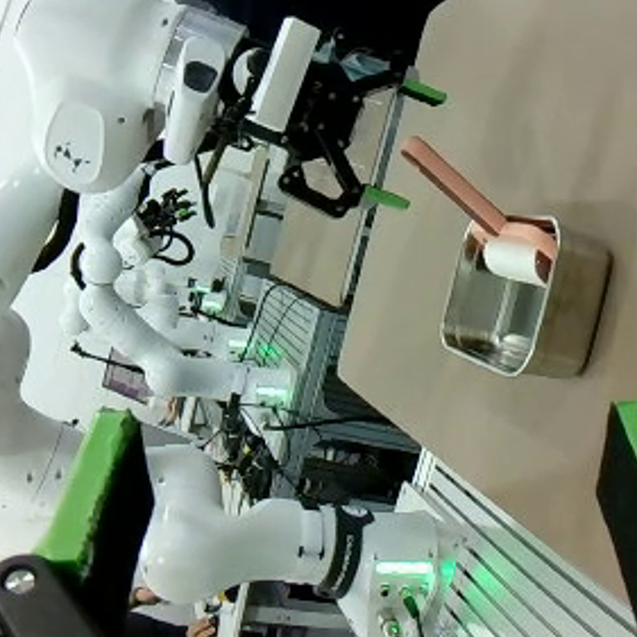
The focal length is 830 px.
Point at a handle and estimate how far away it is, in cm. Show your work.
Position in the image: (420, 155)
Opposite edges: (404, 141), (501, 226)
Apparent span = √((501 − 404)² + (226 − 141)²) = 129 px
Real span ≈ 10.5 cm
Depth = focal length × real span / apparent span = 830 × 10.5 / 129 = 67.6 cm
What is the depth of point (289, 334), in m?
2.343
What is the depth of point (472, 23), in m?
1.063
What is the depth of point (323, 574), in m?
0.989
